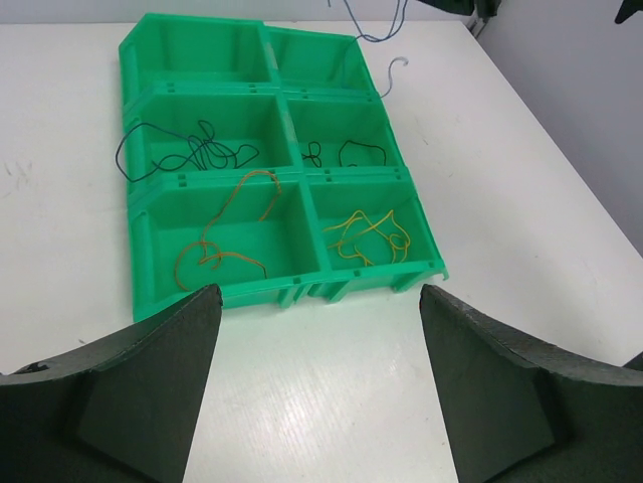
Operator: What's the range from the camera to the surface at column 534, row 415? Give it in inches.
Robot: That's 2.7 in.
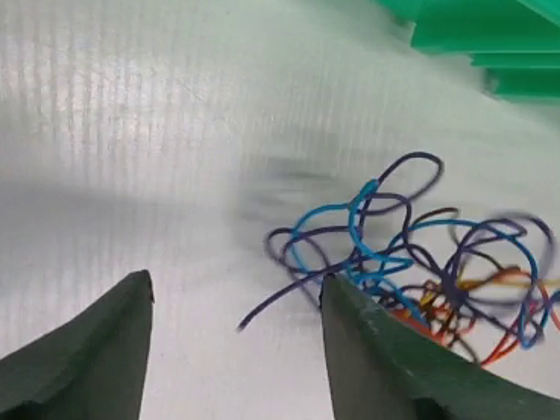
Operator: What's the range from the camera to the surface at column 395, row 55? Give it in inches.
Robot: That's 9.2 in.
